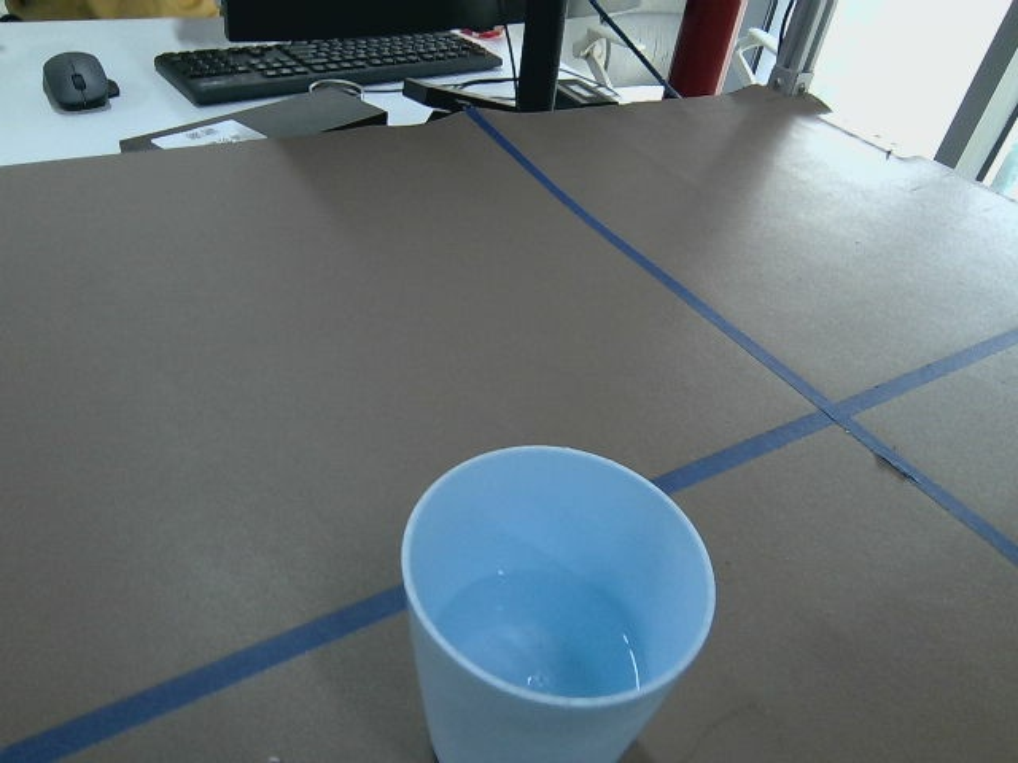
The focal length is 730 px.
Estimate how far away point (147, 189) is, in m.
0.47
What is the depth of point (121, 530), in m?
0.27
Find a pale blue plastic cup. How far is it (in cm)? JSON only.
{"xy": [560, 576], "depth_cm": 23.0}
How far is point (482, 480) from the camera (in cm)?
20.7
